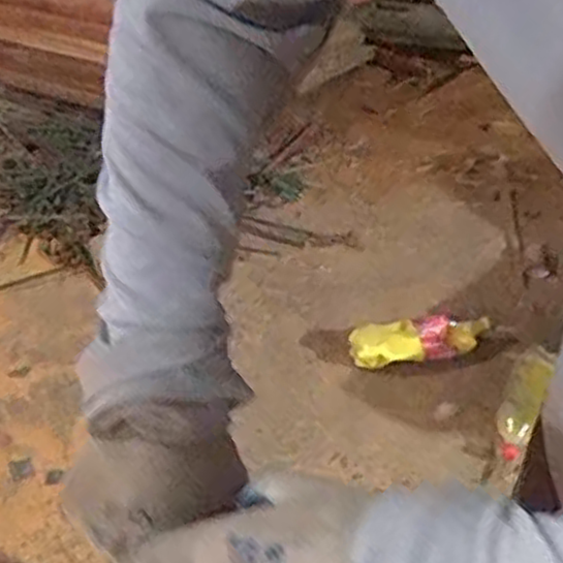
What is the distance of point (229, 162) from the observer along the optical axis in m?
0.383

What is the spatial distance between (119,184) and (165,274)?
0.170 feet

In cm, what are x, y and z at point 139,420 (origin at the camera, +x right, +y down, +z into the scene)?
(-7.1, 7.0, 38.2)

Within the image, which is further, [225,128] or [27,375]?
[27,375]

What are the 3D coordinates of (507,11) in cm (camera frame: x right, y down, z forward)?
(7.6, -9.0, 25.4)

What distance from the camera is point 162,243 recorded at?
391mm

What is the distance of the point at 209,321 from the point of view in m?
0.397

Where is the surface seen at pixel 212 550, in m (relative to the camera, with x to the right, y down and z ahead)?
(-0.029, 0.114, 0.322)

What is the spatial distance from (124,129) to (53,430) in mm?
1468

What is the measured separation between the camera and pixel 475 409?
162.0 cm

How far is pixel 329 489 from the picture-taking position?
1.130ft

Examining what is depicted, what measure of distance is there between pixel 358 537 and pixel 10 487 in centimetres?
142.9

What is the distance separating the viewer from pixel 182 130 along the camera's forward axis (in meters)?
0.380

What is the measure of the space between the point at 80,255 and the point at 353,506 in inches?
80.94

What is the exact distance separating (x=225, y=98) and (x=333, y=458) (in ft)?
4.187

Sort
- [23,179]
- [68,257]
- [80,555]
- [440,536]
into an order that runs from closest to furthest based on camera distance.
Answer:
[440,536]
[80,555]
[68,257]
[23,179]

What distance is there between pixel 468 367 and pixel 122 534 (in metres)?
1.429

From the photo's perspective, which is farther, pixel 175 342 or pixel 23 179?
pixel 23 179

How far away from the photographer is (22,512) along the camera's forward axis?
1.498 m

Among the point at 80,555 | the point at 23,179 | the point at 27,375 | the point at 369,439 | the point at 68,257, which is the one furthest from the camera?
the point at 23,179

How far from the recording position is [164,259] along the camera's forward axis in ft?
1.282

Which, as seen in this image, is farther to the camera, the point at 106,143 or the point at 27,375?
the point at 27,375

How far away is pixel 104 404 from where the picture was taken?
0.390m
